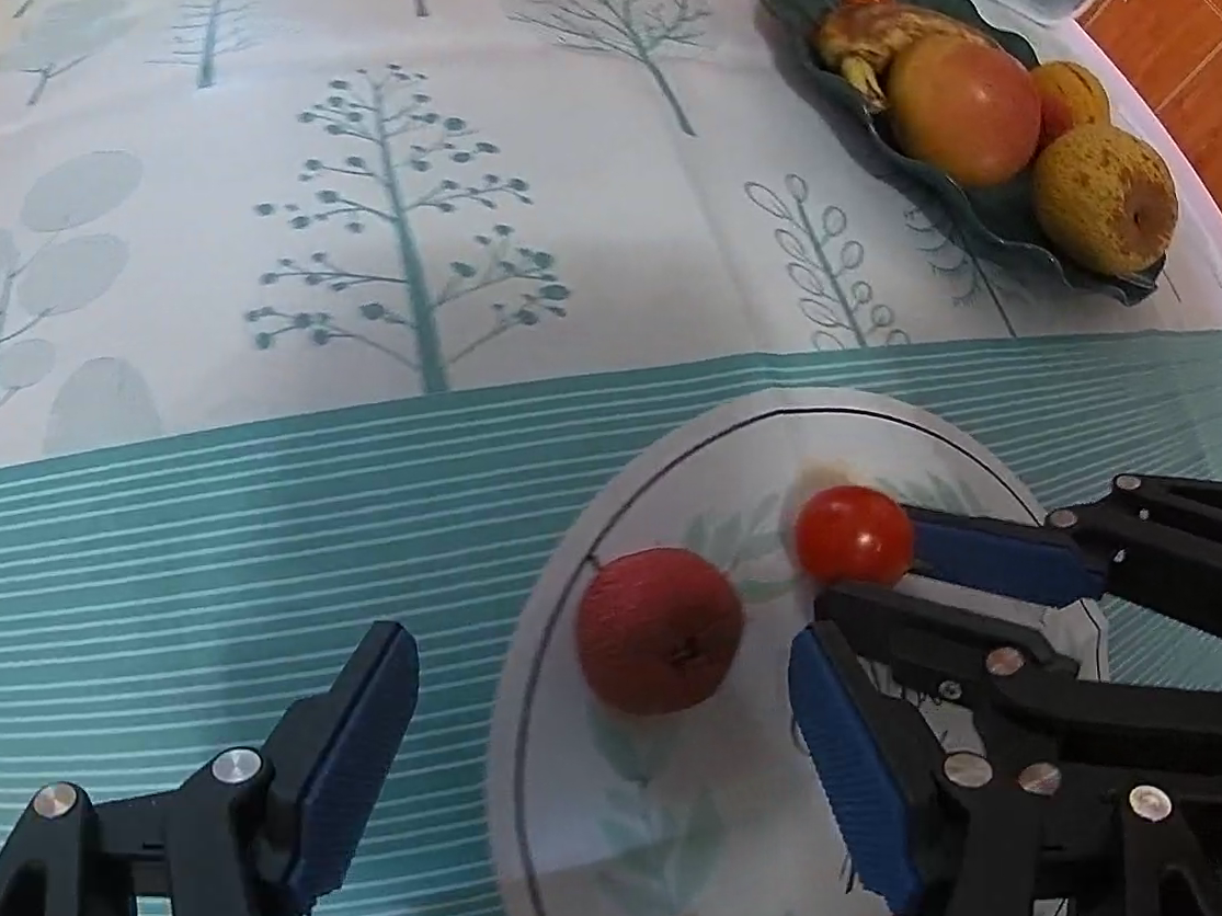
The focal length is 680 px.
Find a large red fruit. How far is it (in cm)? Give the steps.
Location: (658, 621)
Endpoints: (575, 630), (742, 630)
Apparent span = 742 - 575 = 167 px
True span ~ 3.2 cm
Depth = focal length * true span / apparent span = 680 * 3.2 / 167 = 13.0 cm
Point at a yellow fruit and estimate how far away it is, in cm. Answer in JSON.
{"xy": [1103, 186], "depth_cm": 19.2}
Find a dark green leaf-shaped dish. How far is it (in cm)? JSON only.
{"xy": [998, 226], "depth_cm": 21.8}
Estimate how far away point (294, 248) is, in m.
0.159
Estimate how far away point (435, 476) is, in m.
0.147
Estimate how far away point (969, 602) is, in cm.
16.6
